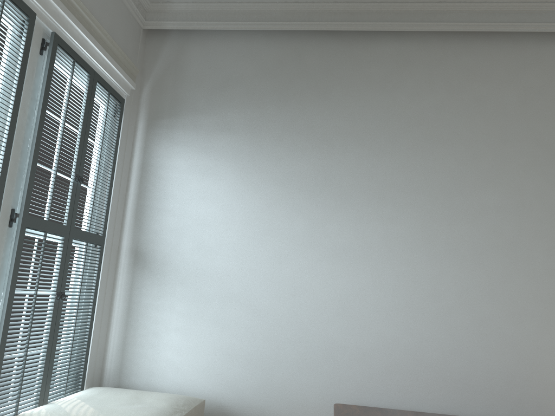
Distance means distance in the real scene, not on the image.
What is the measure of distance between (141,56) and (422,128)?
6.97ft

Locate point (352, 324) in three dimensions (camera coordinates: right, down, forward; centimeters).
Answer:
(49, 76, 311)

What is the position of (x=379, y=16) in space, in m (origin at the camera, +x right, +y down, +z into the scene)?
(0.72, -1.35, 3.38)

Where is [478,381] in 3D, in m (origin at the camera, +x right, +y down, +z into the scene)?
(1.24, 1.07, 2.96)

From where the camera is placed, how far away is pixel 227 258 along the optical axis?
10.8 ft

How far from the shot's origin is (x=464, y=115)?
329 centimetres

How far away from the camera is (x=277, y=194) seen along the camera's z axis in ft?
10.9

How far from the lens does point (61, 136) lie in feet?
8.57

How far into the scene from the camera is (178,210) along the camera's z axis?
339 centimetres

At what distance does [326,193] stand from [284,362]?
1.15 meters

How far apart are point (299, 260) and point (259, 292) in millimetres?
344

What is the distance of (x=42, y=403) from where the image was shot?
256 cm

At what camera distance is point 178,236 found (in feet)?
11.0

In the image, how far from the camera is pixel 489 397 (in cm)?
294

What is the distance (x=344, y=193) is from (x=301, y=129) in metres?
0.55

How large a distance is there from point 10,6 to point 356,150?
216 centimetres

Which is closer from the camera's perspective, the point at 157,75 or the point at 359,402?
the point at 359,402

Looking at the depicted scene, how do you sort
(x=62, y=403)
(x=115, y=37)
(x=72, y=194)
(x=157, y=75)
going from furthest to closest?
(x=157, y=75) → (x=115, y=37) → (x=72, y=194) → (x=62, y=403)

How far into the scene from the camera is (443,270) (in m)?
3.11

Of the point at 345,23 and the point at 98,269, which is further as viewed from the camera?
the point at 345,23

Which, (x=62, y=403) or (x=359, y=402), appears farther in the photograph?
(x=359, y=402)

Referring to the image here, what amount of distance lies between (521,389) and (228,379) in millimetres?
1815

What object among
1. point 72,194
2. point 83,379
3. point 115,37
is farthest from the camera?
point 115,37
